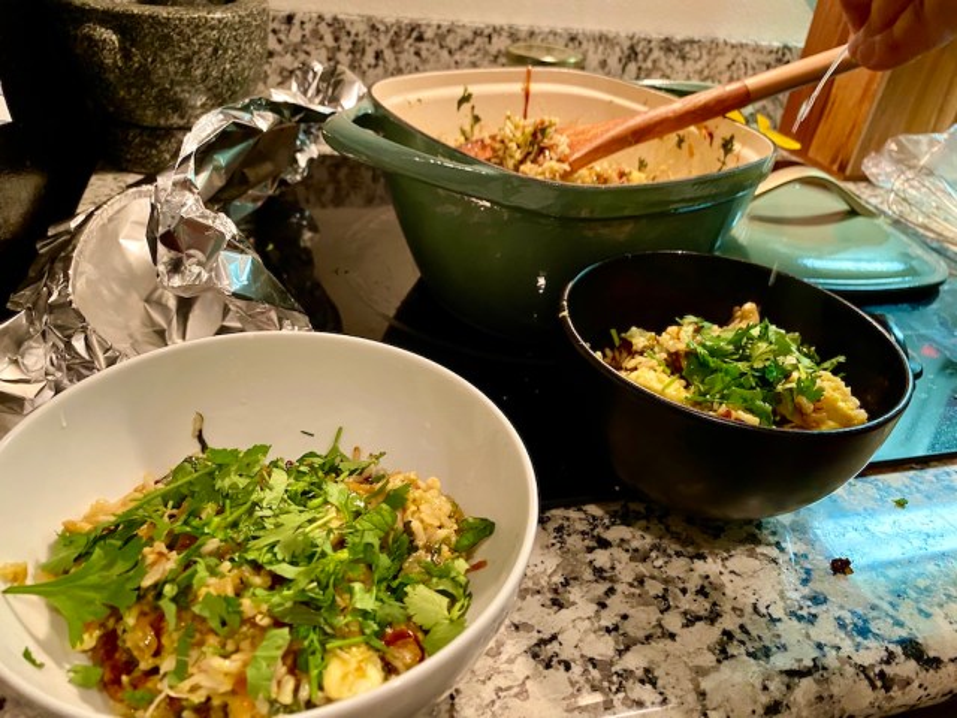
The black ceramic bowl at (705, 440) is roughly 14.8 cm across.
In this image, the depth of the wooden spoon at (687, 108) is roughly 62.1 cm.
